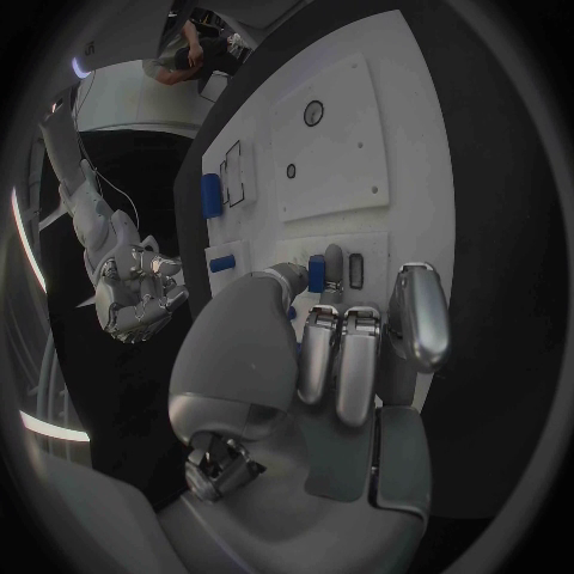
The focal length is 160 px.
Estimate the distance from the camera to the spot at pixel (249, 136). (Unit: centimetres) 18.5 centimetres
Find how much deeper the spot at pixel (170, 187) is than the spot at pixel (360, 262) in this image. (Unit: centimetres) 105.1 centimetres
Compute the depth of the spot at pixel (218, 208) in camera coordinates. (Unit: centimetres) 25.1 centimetres
Does the spot at pixel (148, 373) fall at a range of less than 40 centimetres from the camera? Yes or no? No
what depth is the spot at pixel (432, 258) at
(Unit: centimetres) 8.9 centimetres
What is the depth value of the spot at pixel (310, 242)? (Unit: centimetres) 15.0 centimetres
